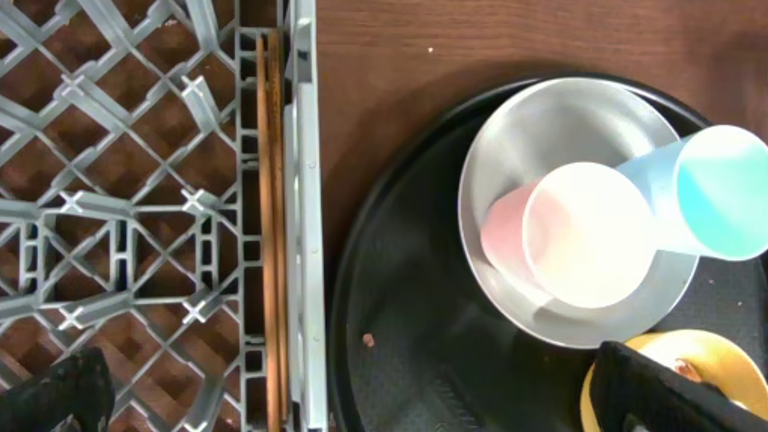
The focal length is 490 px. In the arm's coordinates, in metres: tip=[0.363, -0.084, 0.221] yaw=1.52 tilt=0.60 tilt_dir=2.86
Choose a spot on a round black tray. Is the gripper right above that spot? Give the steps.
Round black tray: pixel (455, 392)
Spot straight below the gripper: (308, 308)
Offset right in the image ~ 0.107 m
Offset up in the image ~ -0.066 m
Image right, in the arm's axes = (cos(yaw), sin(yaw)) = (cos(1.52), sin(1.52)) = (0.051, 0.999)
Image up, in the arm's axes = (-sin(yaw), cos(yaw)) = (-0.999, 0.051)
Move = offset right * image right + offset up * image up = 0.107 * (0.051, 0.999) + (-0.066) * (-0.999, 0.051) = (0.071, 0.104) m
New position = tip + move = (0.363, -0.084) + (0.071, 0.104) = (0.434, 0.020) m
Distance to move = sqrt(0.071**2 + 0.104**2) = 0.126 m
Lined up (within 0.02 m)? 0.126 >= 0.02, so no
